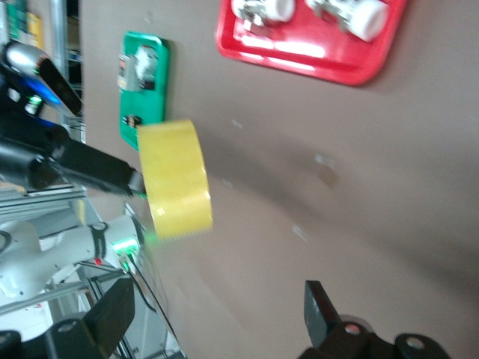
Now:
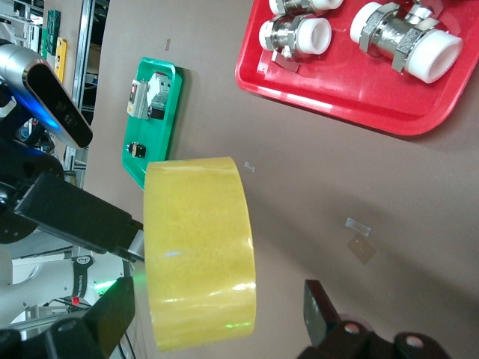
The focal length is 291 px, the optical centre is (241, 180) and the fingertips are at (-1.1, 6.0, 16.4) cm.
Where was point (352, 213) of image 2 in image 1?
[320, 150]
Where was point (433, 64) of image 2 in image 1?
[368, 25]
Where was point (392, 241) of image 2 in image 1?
[350, 168]
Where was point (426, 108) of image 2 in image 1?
[366, 60]
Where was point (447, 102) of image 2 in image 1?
[381, 54]
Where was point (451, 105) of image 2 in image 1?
[384, 56]
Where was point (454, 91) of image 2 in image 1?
[385, 45]
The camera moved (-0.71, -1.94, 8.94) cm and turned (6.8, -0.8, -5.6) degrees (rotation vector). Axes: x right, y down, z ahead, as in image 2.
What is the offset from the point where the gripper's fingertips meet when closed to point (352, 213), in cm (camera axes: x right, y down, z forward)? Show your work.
Match in image 1: (320, 150)
Lens distortion: small
Without the rotation = (320, 150) rotated by (-6.8, 0.8, 5.6) degrees = (325, 193)
Disparity in x = 325 - 352 = -27 px
Pixels from centre = 325 - 241 = 84 px
Depth = (focal length * move right - pixels from centre * move ahead) / disparity = (291 * (-0.71) - 84 * 8.94) / (-27) = (-206.61 - 750.96) / (-27) = -957.57 / (-27) = 35.5 cm
Right of the camera ~ 13.7 cm
Down from the camera ~ 4.0 cm
Offset = (right, down, depth) - fingertips = (13.7, 4.0, 35.5) - (-1.1, 6.0, 16.4) = (14.8, -2.0, 19.1) cm
If I closed now, would that point be between the fingertips? no
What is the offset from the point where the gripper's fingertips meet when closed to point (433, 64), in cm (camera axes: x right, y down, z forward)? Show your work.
Match in image 1: (368, 25)
Lens distortion: small
Without the rotation = (368, 25) rotated by (-6.8, 0.8, 5.6) degrees = (379, 78)
Disparity in x = 379 - 433 = -54 px
Pixels from centre = 379 - 241 = 138 px
Depth = (focal length * move right - pixels from centre * move ahead) / disparity = (291 * (-0.71) - 138 * 8.94) / (-54) = (-206.61 - 1233.72) / (-54) = -1440.33 / (-54) = 26.7 cm
Right of the camera ~ 17.9 cm
Down from the camera ~ -10.8 cm
Offset = (right, down, depth) - fingertips = (17.9, -10.8, 26.7) - (-1.1, 6.0, 16.4) = (19.0, -16.8, 10.3) cm
If I closed now, would that point be between the fingertips? no
